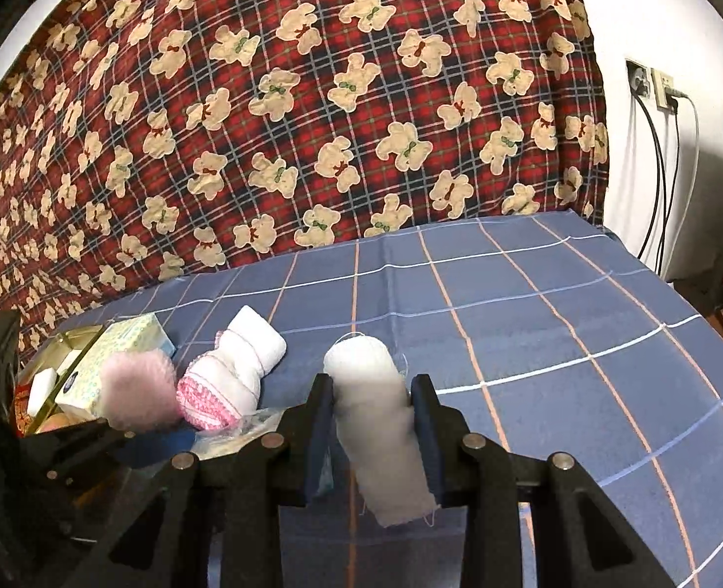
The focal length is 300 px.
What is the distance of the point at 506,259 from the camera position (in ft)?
1.02

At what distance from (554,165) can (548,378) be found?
1.232ft

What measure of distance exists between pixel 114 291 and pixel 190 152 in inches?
13.50

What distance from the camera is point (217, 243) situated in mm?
443

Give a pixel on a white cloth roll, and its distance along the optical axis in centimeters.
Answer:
(367, 365), 11.8 centimeters

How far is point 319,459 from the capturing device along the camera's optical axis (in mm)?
79

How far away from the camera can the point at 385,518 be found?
0.09 m

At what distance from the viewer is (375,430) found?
4.15 inches

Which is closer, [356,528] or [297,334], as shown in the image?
[356,528]

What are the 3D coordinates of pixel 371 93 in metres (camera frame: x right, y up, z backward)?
(0.011, 0.264, -0.335)

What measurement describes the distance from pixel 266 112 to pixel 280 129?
0.03 metres

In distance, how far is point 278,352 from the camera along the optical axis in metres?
0.23

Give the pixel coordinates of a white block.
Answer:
(42, 389)

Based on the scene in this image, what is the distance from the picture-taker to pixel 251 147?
0.36 meters

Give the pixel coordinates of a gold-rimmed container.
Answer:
(67, 338)

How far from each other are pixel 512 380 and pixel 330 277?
23.9cm

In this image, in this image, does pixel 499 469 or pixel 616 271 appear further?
pixel 616 271

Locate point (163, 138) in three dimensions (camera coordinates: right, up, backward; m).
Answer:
(-0.289, 0.228, -0.327)

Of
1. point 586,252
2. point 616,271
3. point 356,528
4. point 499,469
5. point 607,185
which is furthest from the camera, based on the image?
point 607,185

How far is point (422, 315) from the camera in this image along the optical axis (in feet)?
0.85
